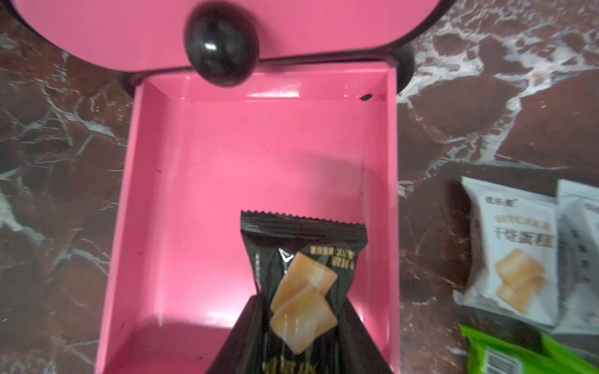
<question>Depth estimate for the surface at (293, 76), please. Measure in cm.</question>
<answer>14.6</answer>
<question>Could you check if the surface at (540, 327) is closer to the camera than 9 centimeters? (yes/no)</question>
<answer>No</answer>
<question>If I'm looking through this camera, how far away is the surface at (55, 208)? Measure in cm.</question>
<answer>19.8</answer>
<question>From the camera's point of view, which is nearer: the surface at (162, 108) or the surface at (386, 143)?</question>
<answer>surface at (386, 143)</answer>
